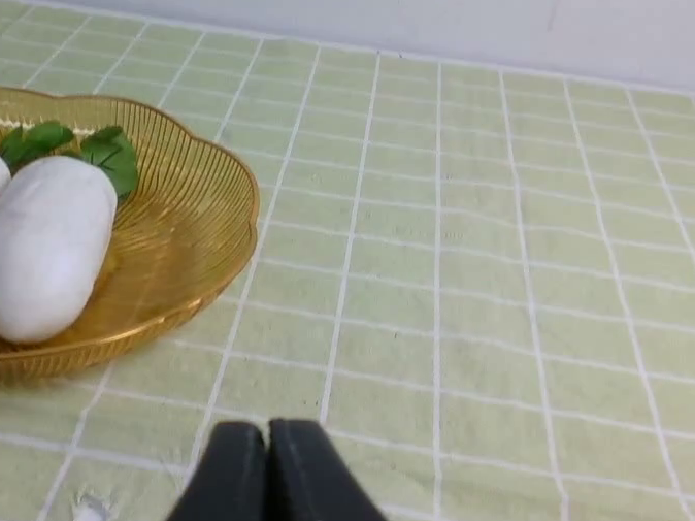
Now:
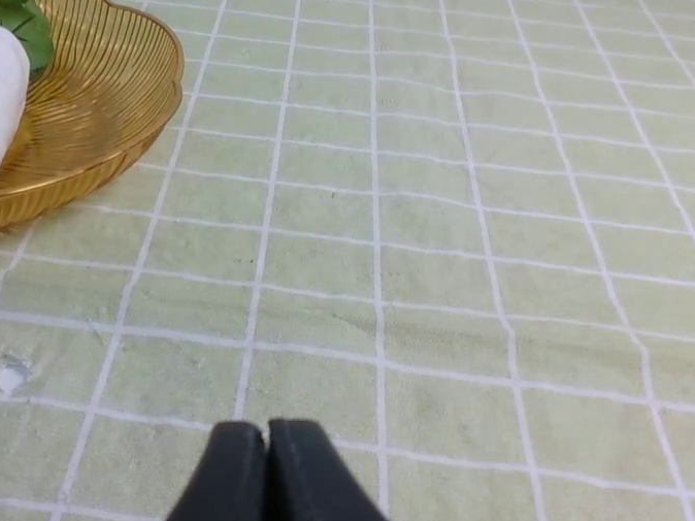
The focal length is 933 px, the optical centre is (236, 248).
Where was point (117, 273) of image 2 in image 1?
[190, 412]
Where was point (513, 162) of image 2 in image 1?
[572, 305]
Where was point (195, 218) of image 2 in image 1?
[264, 355]
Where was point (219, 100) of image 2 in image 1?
[289, 229]
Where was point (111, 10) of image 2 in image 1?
[193, 143]
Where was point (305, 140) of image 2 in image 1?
[371, 275]
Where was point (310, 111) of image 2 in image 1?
[377, 244]
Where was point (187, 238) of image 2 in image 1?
[256, 378]
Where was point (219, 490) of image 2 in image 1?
on the gripper
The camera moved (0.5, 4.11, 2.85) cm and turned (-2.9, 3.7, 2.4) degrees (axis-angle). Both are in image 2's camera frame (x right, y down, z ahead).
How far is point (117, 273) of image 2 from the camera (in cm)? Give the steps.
In image 1: (190, 412)
Lens distortion: small
Without the rotation = (190, 412) rotated by (2.9, -3.7, -2.4) degrees = (136, 367)
Shift in y = 367 − 273 = 94 px
Pixels from centre = 367 − 248 = 119 px
Depth = (focal length × move down − pixels from centre × move ahead) ÷ shift = (933 × 4.11 − 119 × 2.85) ÷ 94 = (3834.63 − 339.15) ÷ 94 = 3495.48 ÷ 94 = 37.2 cm
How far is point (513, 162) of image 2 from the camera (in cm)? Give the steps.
In image 1: (572, 305)
Lens distortion: small
Without the rotation = (572, 305) rotated by (2.9, -3.7, -2.4) degrees = (506, 244)
Shift in y = 244 − 162 = 82 px
Pixels from centre = 244 − 248 = -4 px
Depth = (focal length × move down − pixels from centre × move ahead) ÷ shift = (933 × 4.11 − (-4) × 2.85) ÷ 82 = (3834.63 − (-11.4)) ÷ 82 = 3846.03 ÷ 82 = 46.9 cm
